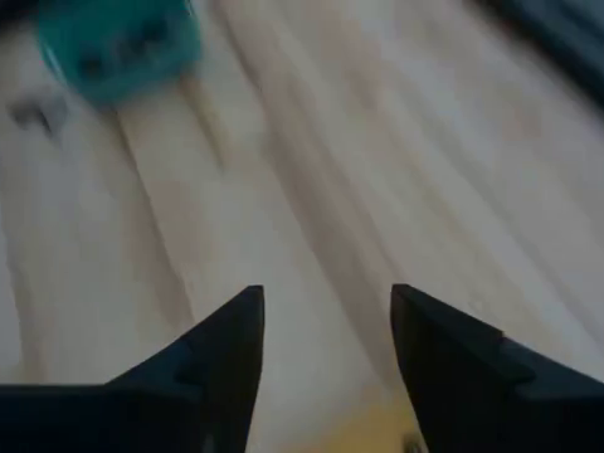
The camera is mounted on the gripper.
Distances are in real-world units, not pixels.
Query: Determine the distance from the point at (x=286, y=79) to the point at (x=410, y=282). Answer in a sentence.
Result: The point at (x=286, y=79) and the point at (x=410, y=282) sit about 234 millimeters from each other.
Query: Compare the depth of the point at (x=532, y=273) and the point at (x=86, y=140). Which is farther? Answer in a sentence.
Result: Between the point at (x=532, y=273) and the point at (x=86, y=140), the object deeper in the scene is the point at (x=86, y=140).
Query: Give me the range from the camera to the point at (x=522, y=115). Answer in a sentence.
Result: The camera sees the point at (x=522, y=115) at a depth of 365 millimeters.
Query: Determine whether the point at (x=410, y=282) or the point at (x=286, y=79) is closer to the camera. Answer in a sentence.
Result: Comparing the point at (x=410, y=282) and the point at (x=286, y=79), the smaller distance from the camera belongs to the point at (x=410, y=282).
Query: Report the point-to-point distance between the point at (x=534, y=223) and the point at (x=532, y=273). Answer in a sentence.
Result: As the crow flies, the point at (x=534, y=223) to the point at (x=532, y=273) is 42 millimeters.
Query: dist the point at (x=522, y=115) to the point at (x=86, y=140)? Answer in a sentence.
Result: The 3D distance between the point at (x=522, y=115) and the point at (x=86, y=140) comes to 415 millimeters.
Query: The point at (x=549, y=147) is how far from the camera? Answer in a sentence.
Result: The depth of the point at (x=549, y=147) is 349 millimeters.
